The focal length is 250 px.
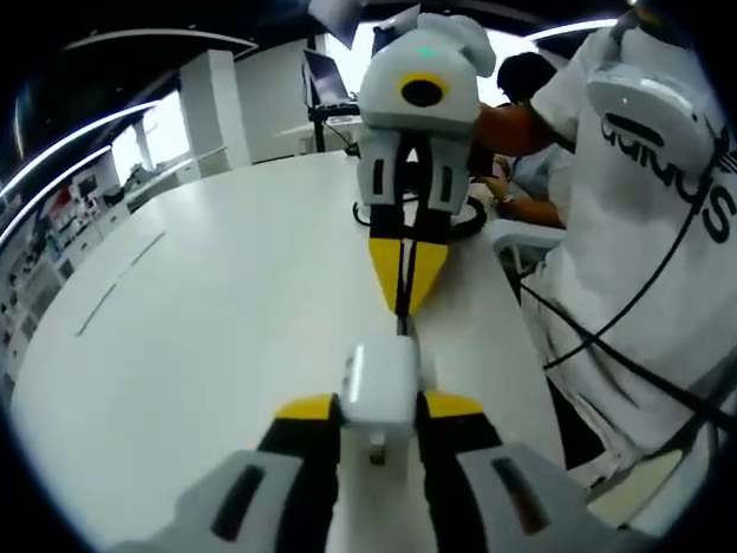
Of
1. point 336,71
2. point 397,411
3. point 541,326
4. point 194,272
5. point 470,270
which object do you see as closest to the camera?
point 397,411

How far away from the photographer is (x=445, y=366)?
14.4 cm

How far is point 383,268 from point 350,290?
5.7 cm

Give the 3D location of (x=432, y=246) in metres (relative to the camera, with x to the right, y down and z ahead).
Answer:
(0.041, -0.019, 0.156)

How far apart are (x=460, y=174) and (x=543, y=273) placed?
299mm

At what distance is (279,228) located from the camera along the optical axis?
0.315m

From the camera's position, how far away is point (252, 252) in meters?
0.274

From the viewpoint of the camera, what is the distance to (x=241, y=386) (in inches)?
5.60

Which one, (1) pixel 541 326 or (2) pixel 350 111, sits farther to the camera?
(2) pixel 350 111

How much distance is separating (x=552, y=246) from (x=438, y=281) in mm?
392

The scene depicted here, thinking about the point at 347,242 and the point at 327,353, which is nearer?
the point at 327,353

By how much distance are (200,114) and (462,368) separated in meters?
4.700

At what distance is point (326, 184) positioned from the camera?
1.425 ft

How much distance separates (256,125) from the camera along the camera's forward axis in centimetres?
402.2

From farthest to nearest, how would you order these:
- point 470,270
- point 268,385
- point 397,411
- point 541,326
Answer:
point 541,326 → point 470,270 → point 268,385 → point 397,411

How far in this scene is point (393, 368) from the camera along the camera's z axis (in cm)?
10.4

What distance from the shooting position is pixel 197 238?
0.336 metres

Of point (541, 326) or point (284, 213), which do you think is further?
point (284, 213)

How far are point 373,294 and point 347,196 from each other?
22.7 cm

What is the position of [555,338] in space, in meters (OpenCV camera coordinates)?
(0.247, 0.082, 0.253)

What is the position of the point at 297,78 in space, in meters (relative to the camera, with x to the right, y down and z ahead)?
(-1.368, -3.711, 3.430)

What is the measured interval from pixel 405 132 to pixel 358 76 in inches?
184.27

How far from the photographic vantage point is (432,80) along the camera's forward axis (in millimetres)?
104
